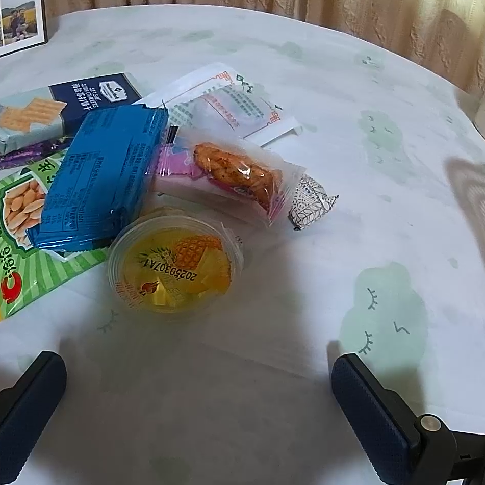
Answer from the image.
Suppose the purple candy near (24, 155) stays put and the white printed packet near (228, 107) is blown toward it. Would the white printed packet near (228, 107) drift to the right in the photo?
No
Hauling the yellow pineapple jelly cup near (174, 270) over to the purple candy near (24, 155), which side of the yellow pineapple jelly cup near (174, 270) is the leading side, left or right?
Left
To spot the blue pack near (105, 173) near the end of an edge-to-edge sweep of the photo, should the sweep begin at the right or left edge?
Right
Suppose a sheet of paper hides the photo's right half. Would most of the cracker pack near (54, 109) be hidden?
No
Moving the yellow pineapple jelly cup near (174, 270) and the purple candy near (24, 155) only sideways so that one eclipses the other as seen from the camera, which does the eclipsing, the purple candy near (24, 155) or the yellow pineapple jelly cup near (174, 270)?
The yellow pineapple jelly cup
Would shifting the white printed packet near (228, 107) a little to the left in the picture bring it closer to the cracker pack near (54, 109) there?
Yes
